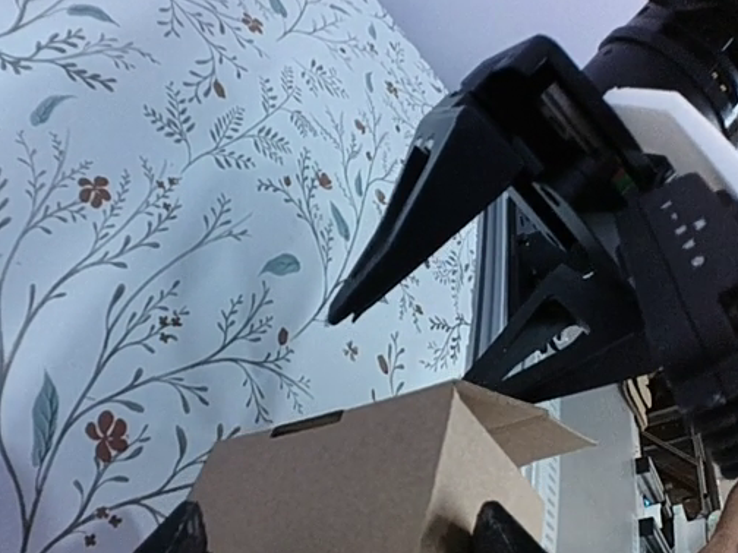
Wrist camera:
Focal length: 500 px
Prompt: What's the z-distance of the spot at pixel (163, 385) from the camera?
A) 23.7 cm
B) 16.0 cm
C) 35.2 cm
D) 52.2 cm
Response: B

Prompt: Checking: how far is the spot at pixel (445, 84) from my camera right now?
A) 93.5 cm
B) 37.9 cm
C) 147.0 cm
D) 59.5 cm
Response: D

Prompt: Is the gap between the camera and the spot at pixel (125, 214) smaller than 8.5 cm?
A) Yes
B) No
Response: B

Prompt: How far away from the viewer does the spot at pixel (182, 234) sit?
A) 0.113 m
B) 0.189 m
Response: B

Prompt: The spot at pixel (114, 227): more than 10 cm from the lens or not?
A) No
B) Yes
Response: B

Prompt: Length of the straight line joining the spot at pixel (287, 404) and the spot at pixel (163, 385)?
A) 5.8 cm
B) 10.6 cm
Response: A

